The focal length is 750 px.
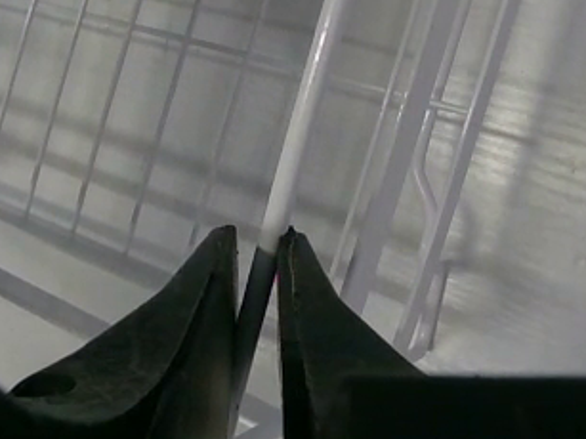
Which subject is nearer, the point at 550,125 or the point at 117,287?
the point at 550,125

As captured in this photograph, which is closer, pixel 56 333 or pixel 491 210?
pixel 491 210

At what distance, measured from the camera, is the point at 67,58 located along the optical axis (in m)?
0.338

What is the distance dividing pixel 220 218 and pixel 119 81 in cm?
8.1

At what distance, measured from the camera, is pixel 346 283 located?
0.903 ft

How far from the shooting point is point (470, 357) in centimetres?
25.9

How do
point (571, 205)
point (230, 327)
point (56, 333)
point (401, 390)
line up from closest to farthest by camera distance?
point (401, 390)
point (230, 327)
point (571, 205)
point (56, 333)

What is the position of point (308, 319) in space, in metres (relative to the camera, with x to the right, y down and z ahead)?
(0.002, 0.013, 0.098)

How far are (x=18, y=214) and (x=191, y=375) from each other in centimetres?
28.9

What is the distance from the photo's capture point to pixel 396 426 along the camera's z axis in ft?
0.109

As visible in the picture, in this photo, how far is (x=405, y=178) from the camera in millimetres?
270

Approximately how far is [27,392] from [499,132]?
210 millimetres

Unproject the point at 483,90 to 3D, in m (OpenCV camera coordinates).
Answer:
(0.066, -0.045, 0.257)

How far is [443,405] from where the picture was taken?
0.111 feet

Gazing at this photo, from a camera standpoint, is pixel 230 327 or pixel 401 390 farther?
pixel 230 327

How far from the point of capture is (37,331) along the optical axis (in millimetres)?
344

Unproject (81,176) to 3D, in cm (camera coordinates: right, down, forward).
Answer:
(-9.5, -2.0, 33.6)

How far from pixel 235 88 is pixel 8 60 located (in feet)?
0.425

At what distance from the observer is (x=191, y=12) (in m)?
0.311

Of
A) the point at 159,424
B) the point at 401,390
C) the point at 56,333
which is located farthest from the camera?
the point at 56,333

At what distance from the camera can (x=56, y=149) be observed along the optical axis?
0.342 metres

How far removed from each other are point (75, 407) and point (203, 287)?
45 mm

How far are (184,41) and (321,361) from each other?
25.0 cm
